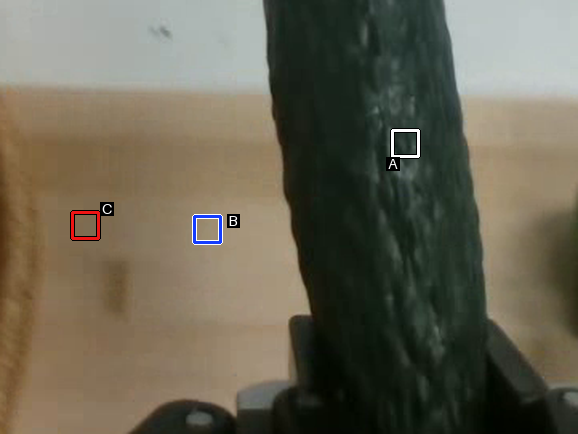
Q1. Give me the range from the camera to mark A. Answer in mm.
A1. 143 mm

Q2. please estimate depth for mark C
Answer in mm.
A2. 352 mm

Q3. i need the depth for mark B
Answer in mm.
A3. 352 mm

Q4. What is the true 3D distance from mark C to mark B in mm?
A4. 45 mm

